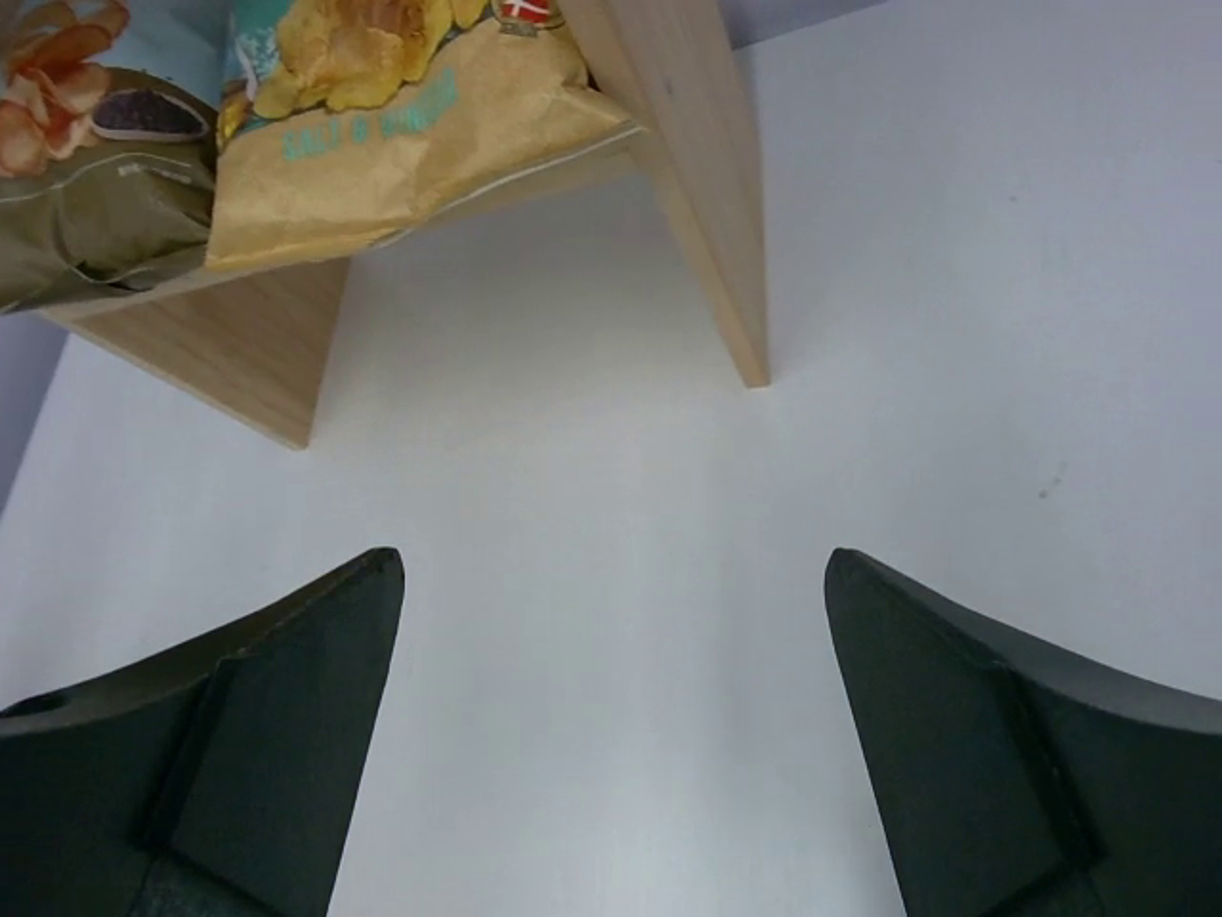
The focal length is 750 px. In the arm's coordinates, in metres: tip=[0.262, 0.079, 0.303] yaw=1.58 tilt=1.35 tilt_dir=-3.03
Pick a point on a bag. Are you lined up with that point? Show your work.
Bag: at (371, 113)
Going straight down, the gripper lands at: (844, 727)
Offset right in the picture ≈ -0.117 m
Offset up in the picture ≈ 0.216 m
Picture right, in the arm's axes = (cos(yaw), sin(yaw)) = (cos(1.58), sin(1.58)) = (-0.009, 1.000)
Picture up, in the arm's axes = (-sin(yaw), cos(yaw)) = (-1.000, -0.009)
Move = offset right × picture right + offset up × picture up = -0.117 × (-0.009, 1.000) + 0.216 × (-1.000, -0.009) = (-0.215, -0.119) m
Goal = tip + move = (0.262, 0.079) + (-0.215, -0.119) = (0.047, -0.040) m
Distance to move = √((-0.215)² + (-0.119)²) = 0.246 m
Lined up (within 0.02 m)? 0.246 ≥ 0.02, so no
